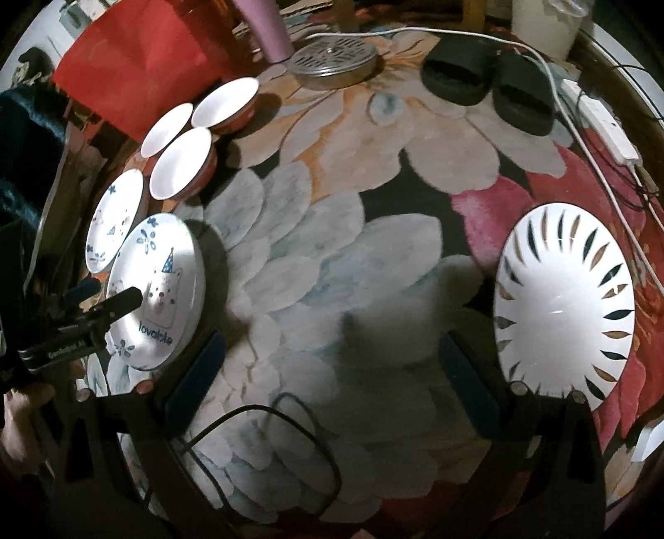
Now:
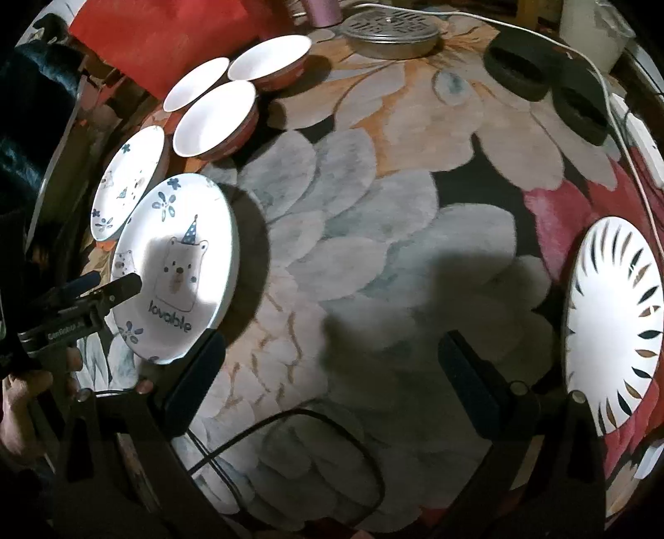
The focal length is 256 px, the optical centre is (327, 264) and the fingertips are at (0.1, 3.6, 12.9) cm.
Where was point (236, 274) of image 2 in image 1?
[203, 296]
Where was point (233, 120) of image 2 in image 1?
[194, 167]
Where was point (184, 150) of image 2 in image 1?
[159, 193]
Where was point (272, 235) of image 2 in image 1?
[230, 260]
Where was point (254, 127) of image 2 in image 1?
[214, 169]
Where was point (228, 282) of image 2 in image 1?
[196, 303]
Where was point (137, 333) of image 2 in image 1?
[129, 349]
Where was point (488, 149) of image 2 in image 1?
[416, 161]
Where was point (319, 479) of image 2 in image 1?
[283, 469]
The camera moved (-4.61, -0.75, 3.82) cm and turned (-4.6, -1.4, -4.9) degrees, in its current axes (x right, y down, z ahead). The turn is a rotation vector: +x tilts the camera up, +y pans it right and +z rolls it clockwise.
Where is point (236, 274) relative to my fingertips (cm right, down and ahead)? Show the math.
In image 1: (203, 296)
Lens distortion: too large to triangulate
Depth by eye ≈ 18.7 cm
Right of the camera ≈ -7.0 cm
Down from the camera ≈ 0.8 cm
Offset = (right, down, depth) − fingertips = (-7.0, 0.8, 18.7) − (0.1, 3.6, 12.9) = (-7.1, -2.8, 5.8) cm
Between the fingers? no
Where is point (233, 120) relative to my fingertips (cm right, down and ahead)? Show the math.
In image 1: (194, 167)
Lens distortion: too large to triangulate
Depth by eye ≈ 24.8 cm
Right of the camera ≈ -10.9 cm
Down from the camera ≈ -16.6 cm
Offset = (right, down, depth) − fingertips = (-10.9, -16.6, 24.8) − (0.1, 3.6, 12.9) = (-11.0, -20.2, 11.9) cm
Between the fingers? no
